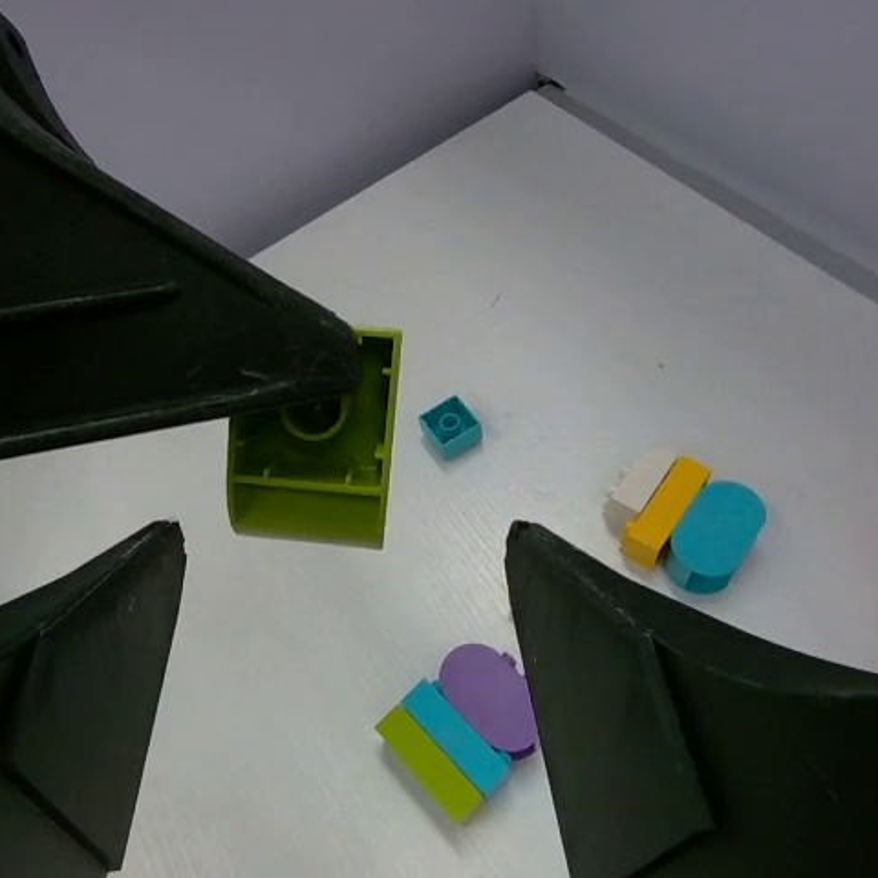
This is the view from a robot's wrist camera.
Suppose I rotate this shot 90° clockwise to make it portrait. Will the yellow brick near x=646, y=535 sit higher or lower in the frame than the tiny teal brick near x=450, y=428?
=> Lower
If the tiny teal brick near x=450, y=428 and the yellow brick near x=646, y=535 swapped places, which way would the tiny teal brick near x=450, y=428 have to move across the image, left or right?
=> Right
